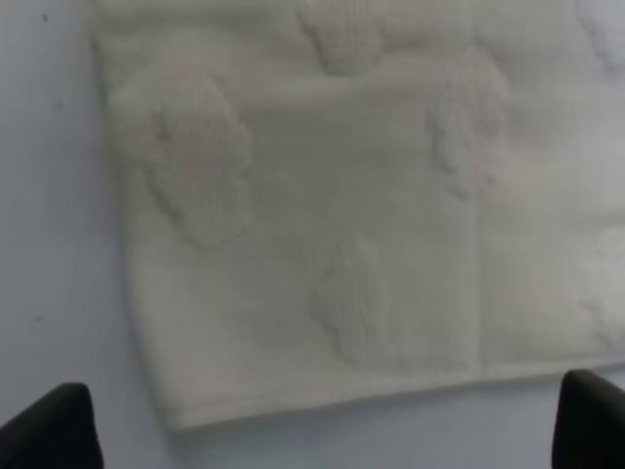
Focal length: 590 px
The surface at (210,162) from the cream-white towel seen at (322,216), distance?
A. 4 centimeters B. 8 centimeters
A
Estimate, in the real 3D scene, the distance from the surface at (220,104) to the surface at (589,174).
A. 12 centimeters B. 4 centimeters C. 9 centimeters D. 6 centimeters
A
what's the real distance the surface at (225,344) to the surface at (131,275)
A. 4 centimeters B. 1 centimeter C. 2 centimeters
A
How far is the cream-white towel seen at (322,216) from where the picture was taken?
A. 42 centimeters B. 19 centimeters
B
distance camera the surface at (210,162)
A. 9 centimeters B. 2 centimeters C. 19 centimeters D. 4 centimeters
C
